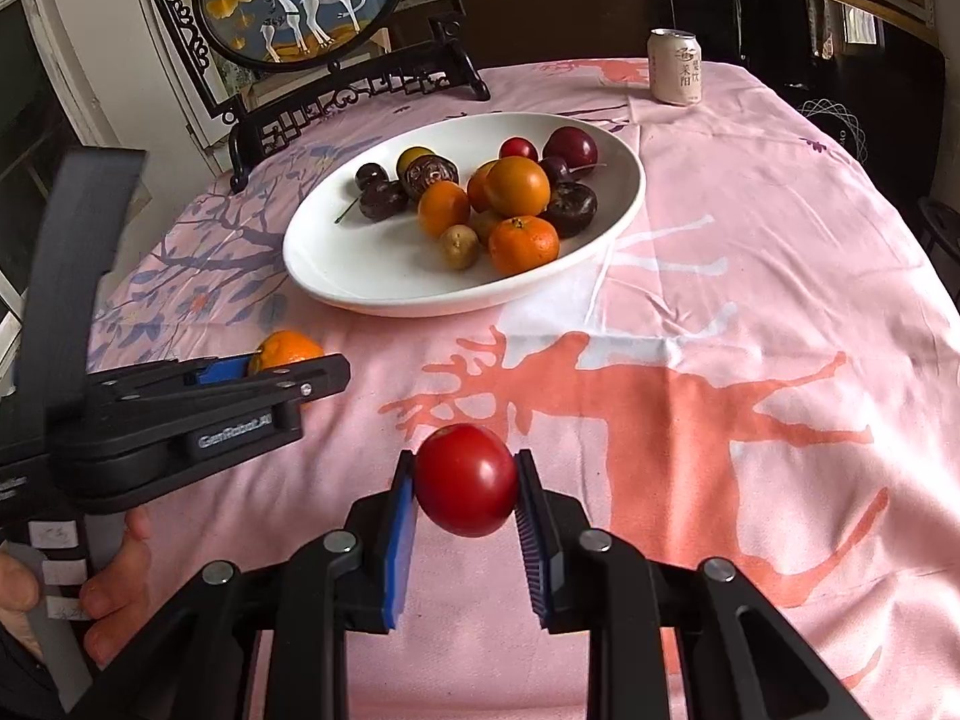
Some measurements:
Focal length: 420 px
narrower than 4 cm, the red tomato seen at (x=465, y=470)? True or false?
True
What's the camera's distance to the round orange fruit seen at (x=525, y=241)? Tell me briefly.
I'd say 20.7 cm.
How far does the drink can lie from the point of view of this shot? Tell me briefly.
It's about 32.5 cm away.
